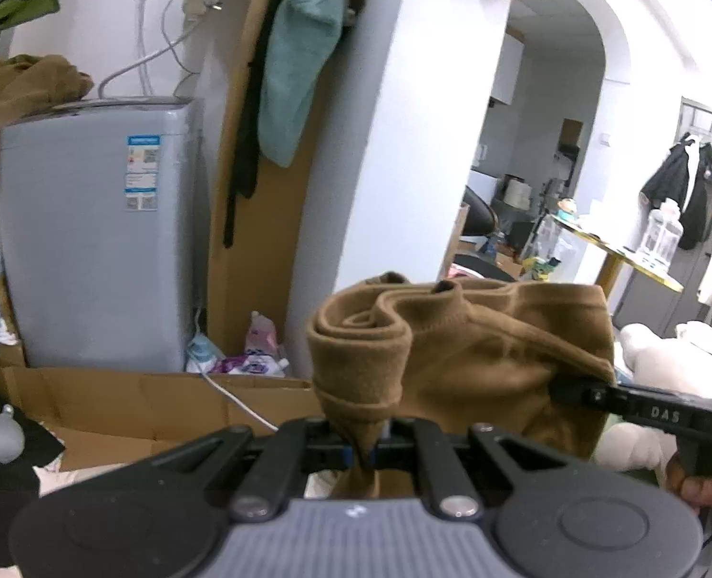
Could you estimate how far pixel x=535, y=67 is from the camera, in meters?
Around 2.774m.
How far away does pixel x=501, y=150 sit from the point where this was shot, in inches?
About 123.9in.
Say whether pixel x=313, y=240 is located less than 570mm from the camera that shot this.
No.
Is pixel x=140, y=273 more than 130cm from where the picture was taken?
No.
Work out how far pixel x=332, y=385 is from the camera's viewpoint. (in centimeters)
9.7cm or so.
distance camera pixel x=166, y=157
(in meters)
Roughly 0.553m.
